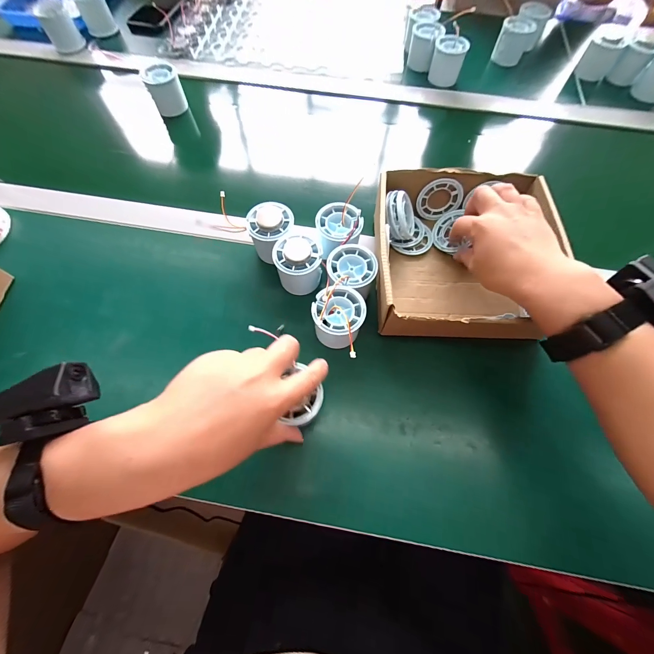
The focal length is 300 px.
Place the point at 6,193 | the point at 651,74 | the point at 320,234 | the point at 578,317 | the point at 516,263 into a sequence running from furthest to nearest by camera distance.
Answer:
1. the point at 651,74
2. the point at 6,193
3. the point at 320,234
4. the point at 516,263
5. the point at 578,317

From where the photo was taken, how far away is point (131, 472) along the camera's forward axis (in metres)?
0.176

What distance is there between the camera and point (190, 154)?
1030mm

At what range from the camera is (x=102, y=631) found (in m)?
0.774

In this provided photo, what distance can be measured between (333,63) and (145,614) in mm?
1379

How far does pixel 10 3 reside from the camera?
60.8cm

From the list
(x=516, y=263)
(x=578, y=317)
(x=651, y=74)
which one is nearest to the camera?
(x=578, y=317)

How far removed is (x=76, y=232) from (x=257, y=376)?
1.176 feet

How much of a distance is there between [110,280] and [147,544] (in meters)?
0.862

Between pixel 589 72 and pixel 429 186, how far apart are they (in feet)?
1.514

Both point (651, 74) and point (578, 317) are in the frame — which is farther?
point (651, 74)

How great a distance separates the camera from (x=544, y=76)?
578mm

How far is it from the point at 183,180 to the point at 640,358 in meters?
1.279

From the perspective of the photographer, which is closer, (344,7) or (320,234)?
(320,234)

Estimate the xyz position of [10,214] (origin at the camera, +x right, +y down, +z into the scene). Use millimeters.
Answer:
(-425, -151, 407)

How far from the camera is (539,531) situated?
29.8cm

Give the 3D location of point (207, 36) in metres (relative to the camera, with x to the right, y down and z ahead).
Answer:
(-0.233, -0.567, 0.591)

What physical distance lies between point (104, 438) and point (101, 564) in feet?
3.319

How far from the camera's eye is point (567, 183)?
42.00 inches

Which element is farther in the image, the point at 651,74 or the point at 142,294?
the point at 651,74

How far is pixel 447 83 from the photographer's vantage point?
0.545m

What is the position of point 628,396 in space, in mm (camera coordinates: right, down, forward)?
(220, 51, 222)

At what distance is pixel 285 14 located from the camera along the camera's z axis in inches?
24.77
